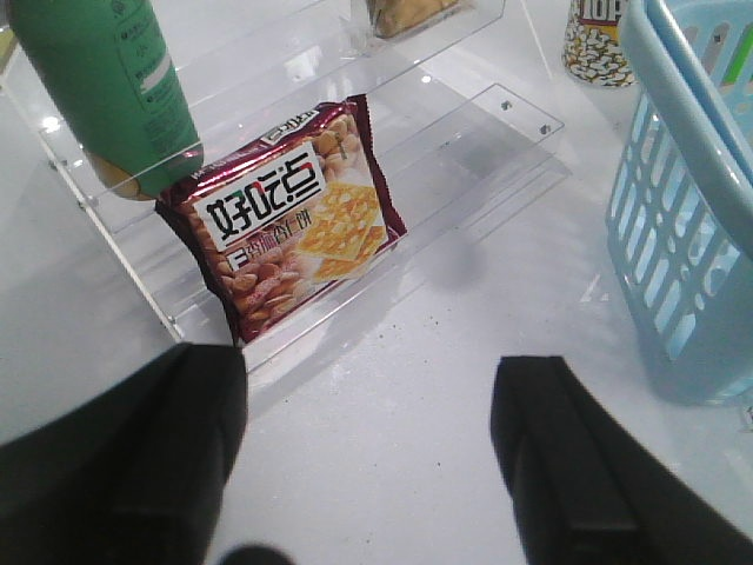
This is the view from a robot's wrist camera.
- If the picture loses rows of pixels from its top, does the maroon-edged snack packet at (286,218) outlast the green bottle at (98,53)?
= yes
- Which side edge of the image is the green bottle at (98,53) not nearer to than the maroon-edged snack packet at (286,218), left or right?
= right
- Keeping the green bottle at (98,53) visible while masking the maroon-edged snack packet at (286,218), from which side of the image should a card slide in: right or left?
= right
